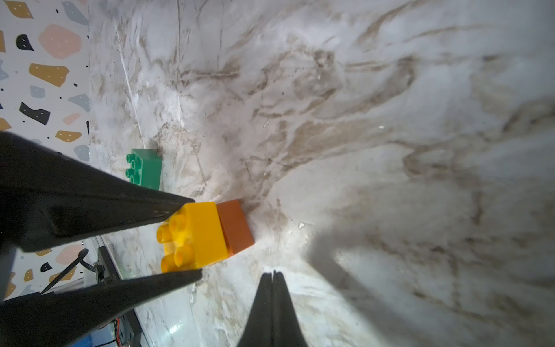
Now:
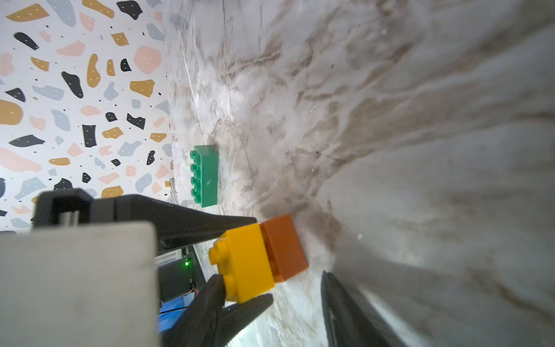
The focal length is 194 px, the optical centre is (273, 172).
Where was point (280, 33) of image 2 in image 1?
[239, 57]
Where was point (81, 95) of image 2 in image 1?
out of view
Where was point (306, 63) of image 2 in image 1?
[261, 87]
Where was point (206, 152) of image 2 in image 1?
[146, 156]
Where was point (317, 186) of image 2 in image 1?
[268, 187]
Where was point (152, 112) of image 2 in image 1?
[62, 106]
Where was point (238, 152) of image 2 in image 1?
[189, 158]
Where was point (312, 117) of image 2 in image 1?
[265, 130]
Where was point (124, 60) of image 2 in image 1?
[23, 36]
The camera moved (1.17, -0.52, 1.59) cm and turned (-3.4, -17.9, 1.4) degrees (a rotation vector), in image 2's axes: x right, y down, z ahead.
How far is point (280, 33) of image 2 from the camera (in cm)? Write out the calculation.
Match in image 1: (239, 57)
Lens distortion: small, but non-square pixels can throw off triangulation
Depth ≈ 11.0 cm
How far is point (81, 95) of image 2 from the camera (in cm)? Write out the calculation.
Match in image 1: out of view, so can't triangulate
Depth ≈ 43.9 cm
